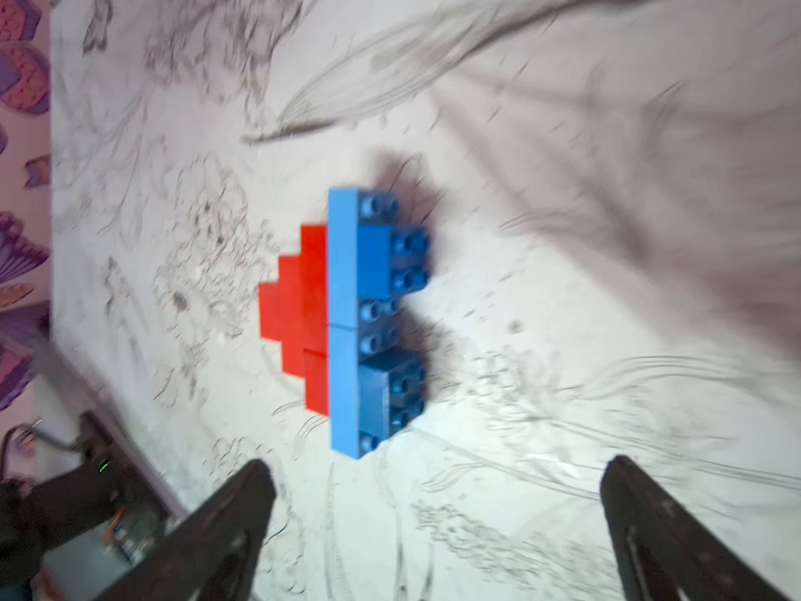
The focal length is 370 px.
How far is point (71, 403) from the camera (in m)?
0.492
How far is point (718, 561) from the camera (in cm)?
6.2
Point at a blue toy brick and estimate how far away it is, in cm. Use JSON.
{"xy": [392, 374], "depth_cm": 17.7}
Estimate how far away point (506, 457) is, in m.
0.179
